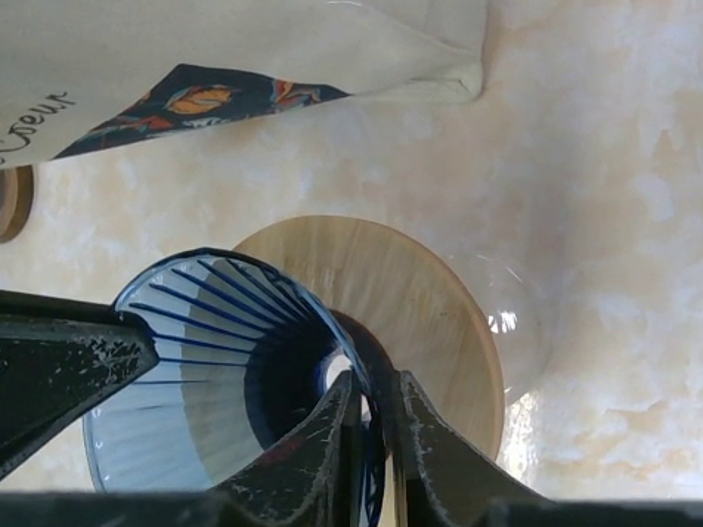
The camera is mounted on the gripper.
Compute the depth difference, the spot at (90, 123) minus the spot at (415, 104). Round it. around -9 cm
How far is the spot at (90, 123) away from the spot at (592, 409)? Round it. around 26 cm
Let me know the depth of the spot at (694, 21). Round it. around 26 cm
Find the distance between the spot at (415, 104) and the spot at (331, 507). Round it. around 28 cm
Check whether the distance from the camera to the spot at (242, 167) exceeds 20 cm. yep
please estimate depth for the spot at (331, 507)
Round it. around 7 cm
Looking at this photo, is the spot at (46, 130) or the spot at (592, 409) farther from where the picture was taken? the spot at (592, 409)
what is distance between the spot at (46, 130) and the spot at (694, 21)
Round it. around 28 cm
